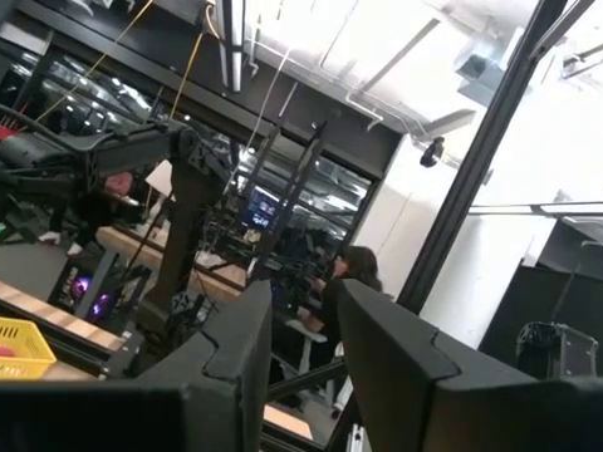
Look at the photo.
The distance between the camera and the spot at pixel (146, 78) comes out to 4.36 meters.
The spot at pixel (548, 165) appears at a camera distance of 3.59 meters.
Judging by eye, the spot at pixel (10, 186) is 0.33 meters from the camera.
The estimated depth of the spot at pixel (548, 239) from the camera is 3.97 meters.
Relative to the camera, the spot at pixel (425, 121) is deeper than the spot at pixel (65, 296) by 2.36 meters.
